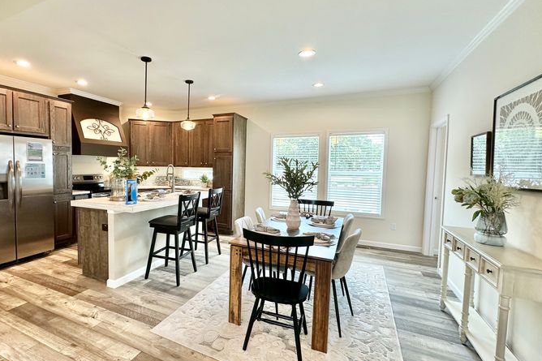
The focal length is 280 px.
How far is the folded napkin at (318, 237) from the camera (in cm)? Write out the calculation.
Edge pixels: (303, 232), (335, 239)
Actual span ≈ 29.5 cm
Apparent span = √((335 − 303)² + (239 − 232)²) = 33 px
Distance from the camera = focal length × actual span ÷ apparent span = 280 × 29.5 ÷ 33 = 250.3 cm
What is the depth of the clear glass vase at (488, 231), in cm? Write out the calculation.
Edge pixels: (495, 213), (495, 246)
Actual span ≈ 25.3 cm
Apparent span = 246 − 213 = 33 px
Distance from the camera = focal length × actual span ÷ apparent span = 280 × 25.3 ÷ 33 = 214.7 cm
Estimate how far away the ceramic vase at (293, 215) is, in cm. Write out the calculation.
Edge pixels: (293, 199), (293, 232)
Actual span ≈ 34.5 cm
Apparent span = 232 − 199 = 33 px
Distance from the camera = focal length × actual span ÷ apparent span = 280 × 34.5 ÷ 33 = 292.7 cm
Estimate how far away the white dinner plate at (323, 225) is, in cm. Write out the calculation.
Edge pixels: (310, 224), (337, 226)
Actual span ≈ 30.0 cm
Apparent span = √((337 − 310)² + (226 − 224)²) = 27 px
Distance from the camera = focal length × actual span ÷ apparent span = 280 × 30.0 ÷ 27 = 311.1 cm
